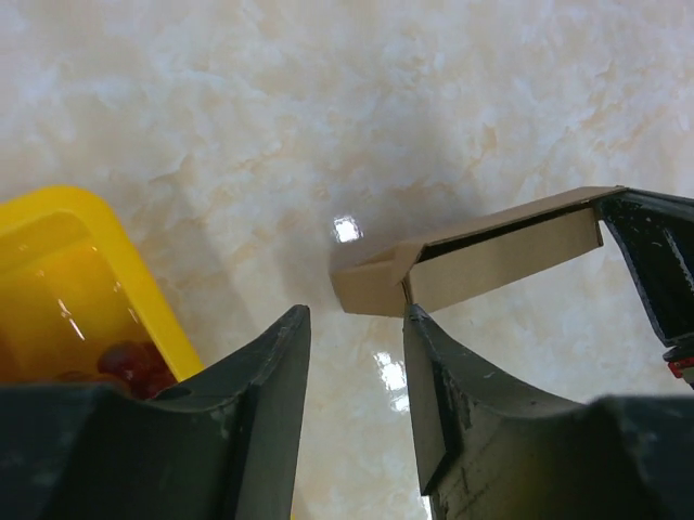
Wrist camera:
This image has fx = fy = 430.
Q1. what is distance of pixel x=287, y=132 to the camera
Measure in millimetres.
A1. ~258 millimetres

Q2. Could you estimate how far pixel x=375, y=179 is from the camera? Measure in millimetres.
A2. ~278 millimetres

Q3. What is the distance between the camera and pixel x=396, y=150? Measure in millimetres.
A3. ~284 millimetres

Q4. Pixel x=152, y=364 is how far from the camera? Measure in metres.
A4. ~0.189 metres

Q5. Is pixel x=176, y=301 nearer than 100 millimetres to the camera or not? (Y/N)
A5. N

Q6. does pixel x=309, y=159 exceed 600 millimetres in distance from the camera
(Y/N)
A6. N

